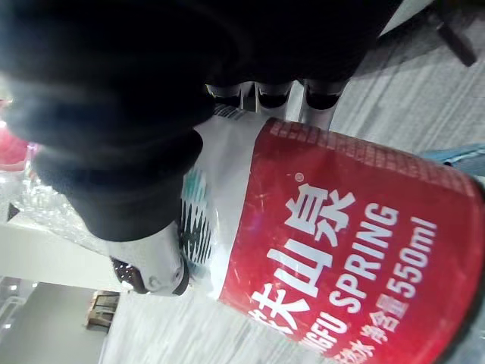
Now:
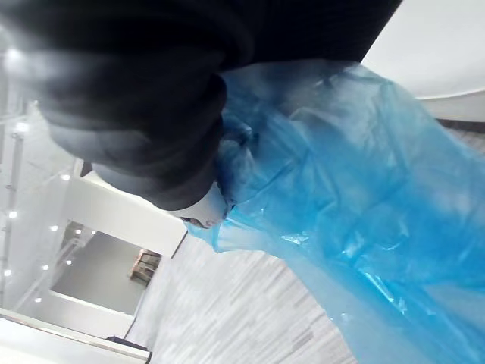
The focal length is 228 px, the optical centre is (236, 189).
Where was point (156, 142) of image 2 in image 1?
on the gripper
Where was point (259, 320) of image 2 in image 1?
[205, 328]
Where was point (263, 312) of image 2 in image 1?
[208, 317]
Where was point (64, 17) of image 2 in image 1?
on the gripper
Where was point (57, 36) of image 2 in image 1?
on the gripper
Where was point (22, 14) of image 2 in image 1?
on the gripper
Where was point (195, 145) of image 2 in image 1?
on the gripper
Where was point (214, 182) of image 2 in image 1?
on the gripper
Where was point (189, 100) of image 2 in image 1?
on the gripper
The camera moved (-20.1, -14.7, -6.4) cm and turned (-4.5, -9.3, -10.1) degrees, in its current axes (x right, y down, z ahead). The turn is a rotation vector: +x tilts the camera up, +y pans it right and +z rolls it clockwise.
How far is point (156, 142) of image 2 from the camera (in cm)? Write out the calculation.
In image 1: it moves with the camera, so can't triangulate
Depth ≈ 5.3 cm
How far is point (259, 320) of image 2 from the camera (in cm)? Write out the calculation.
In image 1: (205, 328)
Lens distortion: small
Without the rotation = (205, 328) rotated by (4.5, 9.3, 10.1) degrees = (222, 299)
Disparity in x = 222 − 259 = -37 px
Pixels from centre = 222 − 236 = -14 px
Depth = (focal length × move right − pixels from centre × move ahead) ÷ disparity = (228 × (-20.1) − (-14) × (-6.4)) ÷ (-37) = (-4582.8 − 89.6) ÷ (-37) = -4672.4 ÷ (-37) = 126.3 cm
